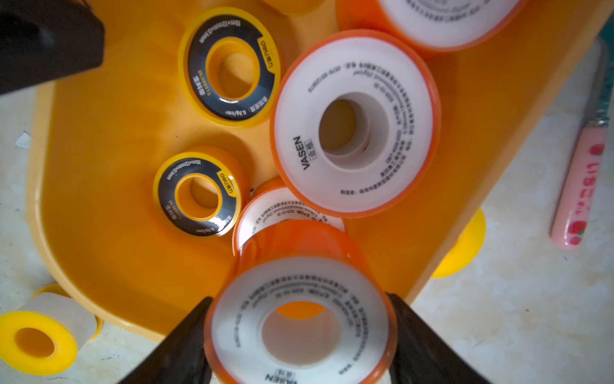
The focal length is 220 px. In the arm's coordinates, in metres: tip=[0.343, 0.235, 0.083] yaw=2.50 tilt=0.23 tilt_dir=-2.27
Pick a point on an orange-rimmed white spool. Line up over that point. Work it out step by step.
Orange-rimmed white spool: at (301, 261)
Where the gripper would land: (300, 234)
Gap right in the image ~ -0.001 m
Gap up in the image ~ 0.028 m, after correcting for the viewing angle (in raw pixels, the point is below the landing spot)
Image right, in the arm's axes = (cos(yaw), sin(yaw)) = (cos(2.50), sin(2.50)) = (-0.801, 0.598)
Image up, in the arm's axes = (-sin(yaw), cos(yaw)) = (-0.598, -0.801)
Move = gap right * image right + gap up * image up = -0.001 * (-0.801, 0.598) + 0.028 * (-0.598, -0.801) = (-0.016, -0.023) m
New position = tip + move = (0.343, 0.235) + (-0.016, -0.023) = (0.327, 0.212) m
Length of the move = sqrt((-0.016)**2 + (-0.023)**2) = 0.028 m
Lined up before moving (within 0.02 m)? 0.028 >= 0.02, so no
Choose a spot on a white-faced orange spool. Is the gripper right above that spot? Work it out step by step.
White-faced orange spool: at (440, 27)
Where the gripper would land: (300, 234)
Gap right in the image ~ 0.054 m
Gap up in the image ~ 0.109 m
Image right, in the arm's axes = (cos(yaw), sin(yaw)) = (cos(2.50), sin(2.50)) = (-0.801, 0.598)
Image up, in the arm's axes = (-sin(yaw), cos(yaw)) = (-0.598, -0.801)
Move = gap right * image right + gap up * image up = 0.054 * (-0.801, 0.598) + 0.109 * (-0.598, -0.801) = (-0.108, -0.055) m
New position = tip + move = (0.343, 0.235) + (-0.108, -0.055) = (0.235, 0.180) m
Length of the move = sqrt((-0.108)**2 + (-0.055)**2) = 0.121 m
Lined up (within 0.02 m)? 0.121 >= 0.02, so no
